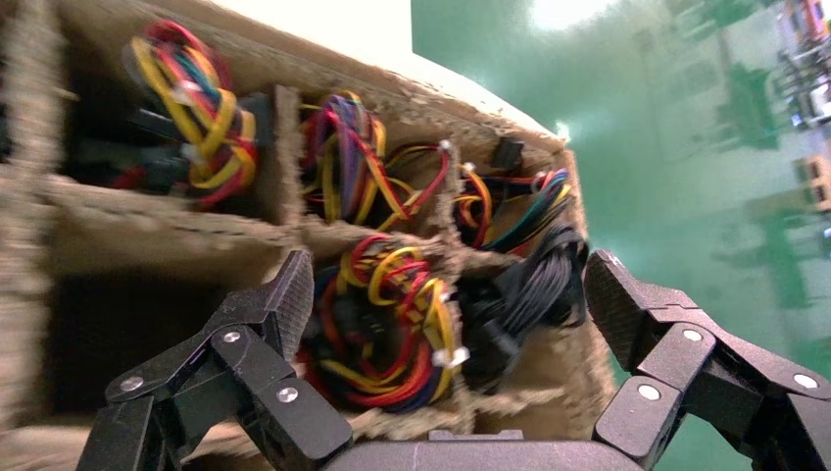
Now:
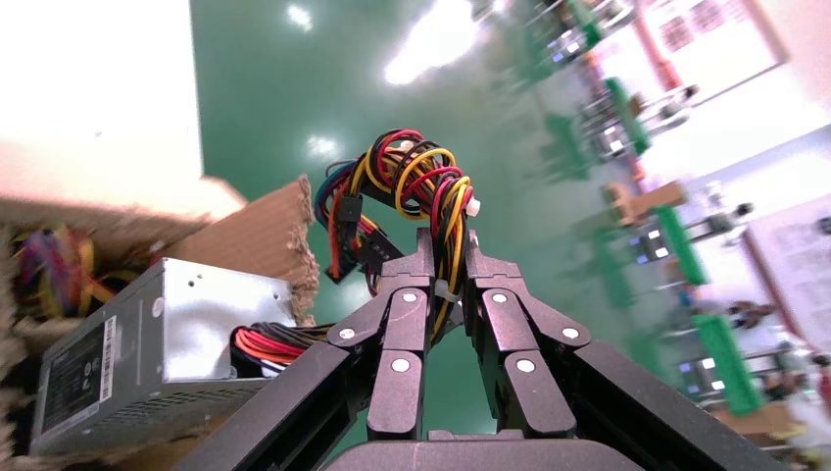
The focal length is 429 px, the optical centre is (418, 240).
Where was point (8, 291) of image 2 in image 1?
[295, 176]
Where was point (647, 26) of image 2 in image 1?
out of view
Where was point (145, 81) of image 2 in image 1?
out of view
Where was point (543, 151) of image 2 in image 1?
[719, 111]
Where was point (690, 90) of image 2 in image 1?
out of view
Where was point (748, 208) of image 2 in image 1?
out of view
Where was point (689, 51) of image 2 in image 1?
out of view
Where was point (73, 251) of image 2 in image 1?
[370, 130]
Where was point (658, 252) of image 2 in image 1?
out of view
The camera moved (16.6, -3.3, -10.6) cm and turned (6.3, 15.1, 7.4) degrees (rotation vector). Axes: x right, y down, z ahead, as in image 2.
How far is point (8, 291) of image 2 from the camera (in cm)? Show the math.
Same point in image 1: (295, 176)
Lens distortion: small
With the camera's turn undone = (295, 176) rotated by (-6.3, -15.1, -7.4) degrees = (156, 245)
Shift in x = 156 - 8 = 148 px
Pixels from centre = 156 - 418 = -262 px
Depth = (focal length * move right - pixels from centre * move ahead) / shift = (429 * 16.6 - (-262) * (-10.6)) / 148 = (7121.4 - 2777.2) / 148 = 4344.2 / 148 = 29.4 cm
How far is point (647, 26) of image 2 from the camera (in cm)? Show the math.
Same point in image 1: out of view, so can't triangulate
Estimated depth: about 708.9 cm
